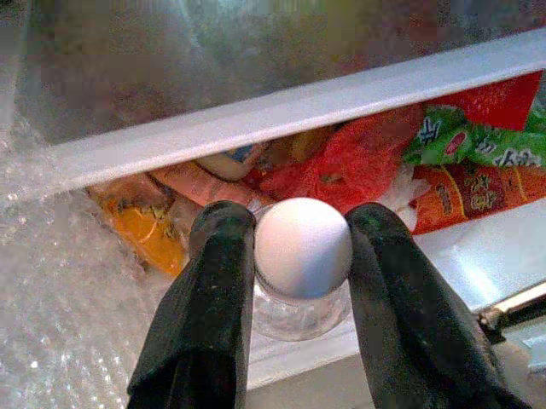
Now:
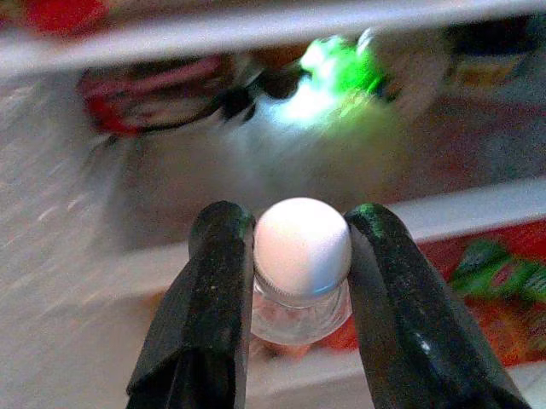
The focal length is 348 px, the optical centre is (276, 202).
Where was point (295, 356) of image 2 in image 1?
hidden
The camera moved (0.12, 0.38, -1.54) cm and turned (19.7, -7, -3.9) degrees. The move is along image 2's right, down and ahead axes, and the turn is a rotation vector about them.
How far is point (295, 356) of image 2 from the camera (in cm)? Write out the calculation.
In image 1: hidden, so can't triangulate
Estimated depth: about 38.2 cm
